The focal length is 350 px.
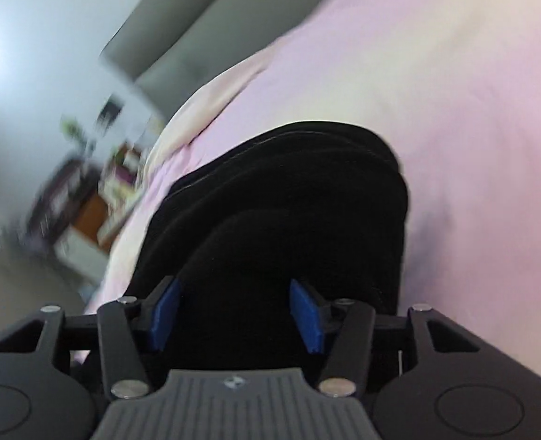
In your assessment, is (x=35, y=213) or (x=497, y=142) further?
(x=35, y=213)

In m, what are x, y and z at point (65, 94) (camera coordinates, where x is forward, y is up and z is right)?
(1.568, 0.669, -1.090)

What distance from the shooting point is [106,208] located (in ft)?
6.035

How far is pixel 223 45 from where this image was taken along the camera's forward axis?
41.18 inches

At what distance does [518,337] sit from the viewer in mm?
141

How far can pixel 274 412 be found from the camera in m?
0.052

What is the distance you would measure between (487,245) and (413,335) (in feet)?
0.480

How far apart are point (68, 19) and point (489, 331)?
180.7cm

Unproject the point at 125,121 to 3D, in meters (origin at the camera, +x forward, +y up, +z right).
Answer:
(1.654, 0.505, -0.741)

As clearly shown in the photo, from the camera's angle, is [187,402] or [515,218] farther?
[515,218]

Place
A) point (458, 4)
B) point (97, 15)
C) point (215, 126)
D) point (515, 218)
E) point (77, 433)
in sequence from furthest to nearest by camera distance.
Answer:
point (97, 15) → point (215, 126) → point (458, 4) → point (515, 218) → point (77, 433)

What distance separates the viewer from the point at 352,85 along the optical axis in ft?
1.415

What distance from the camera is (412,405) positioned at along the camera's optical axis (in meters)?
0.054

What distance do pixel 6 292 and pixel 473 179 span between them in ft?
10.777

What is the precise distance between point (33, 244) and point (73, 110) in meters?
1.120

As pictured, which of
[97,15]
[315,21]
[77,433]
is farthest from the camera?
[97,15]

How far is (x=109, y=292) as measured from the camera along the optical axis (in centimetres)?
64.4

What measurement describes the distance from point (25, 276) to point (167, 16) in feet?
8.589

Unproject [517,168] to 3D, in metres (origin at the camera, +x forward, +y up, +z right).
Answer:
(0.192, 0.032, 0.167)

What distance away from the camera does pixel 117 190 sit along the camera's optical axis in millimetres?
1641

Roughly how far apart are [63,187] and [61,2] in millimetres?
1022

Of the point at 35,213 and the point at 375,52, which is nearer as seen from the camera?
the point at 375,52

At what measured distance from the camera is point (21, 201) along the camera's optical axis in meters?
2.315
